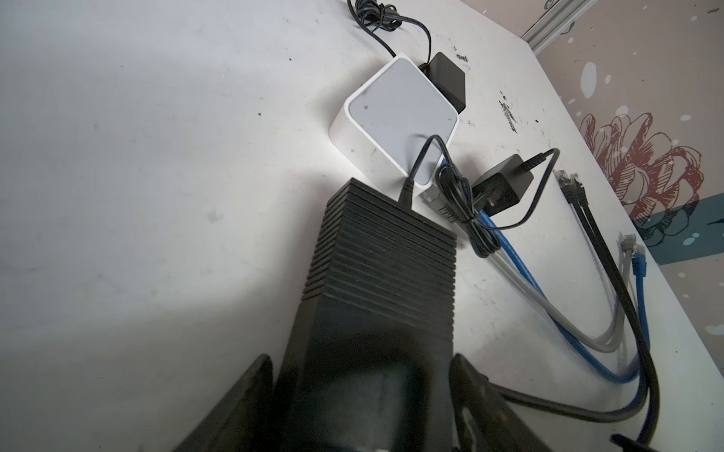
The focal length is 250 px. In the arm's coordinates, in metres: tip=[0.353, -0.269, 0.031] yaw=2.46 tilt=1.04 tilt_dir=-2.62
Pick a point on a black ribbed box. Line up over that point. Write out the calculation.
Black ribbed box: at (363, 390)
Spot straight below the gripper: (358, 367)
Error right in the picture ~ -0.004 m
Error up in the picture ~ -0.006 m
Picture right, in the arm's axes = (cos(yaw), sin(yaw)) = (cos(2.46), sin(2.46)) = (-0.777, 0.630)
Picture up, in the arm's axes = (-sin(yaw), cos(yaw)) = (-0.630, -0.777)
Move = error right * picture right + error up * picture up = -0.004 * (-0.777, 0.630) + (-0.006) * (-0.630, -0.777) = (0.007, 0.002) m
Goal = tip + move = (0.353, -0.269) + (0.007, 0.002) = (0.360, -0.267) m
Distance to move = sqrt(0.007**2 + 0.002**2) = 0.007 m
Lined up already (within 0.02 m)? 0.007 < 0.02, so yes
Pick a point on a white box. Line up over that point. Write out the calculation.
White box: at (398, 110)
Spot straight below the gripper: (358, 367)
Error right in the picture ~ 0.028 m
Error up in the picture ~ 0.134 m
Picture right, in the arm's axes = (cos(yaw), sin(yaw)) = (cos(2.46), sin(2.46)) = (-0.777, 0.630)
Picture up, in the arm's axes = (-sin(yaw), cos(yaw)) = (-0.630, -0.777)
Move = error right * picture right + error up * picture up = 0.028 * (-0.777, 0.630) + 0.134 * (-0.630, -0.777) = (-0.106, -0.086) m
Goal = tip + move = (0.353, -0.269) + (-0.106, -0.086) = (0.247, -0.355) m
Distance to move = sqrt((-0.106)**2 + (-0.086)**2) = 0.136 m
Lined up already (within 0.02 m)? 0.136 >= 0.02, so no
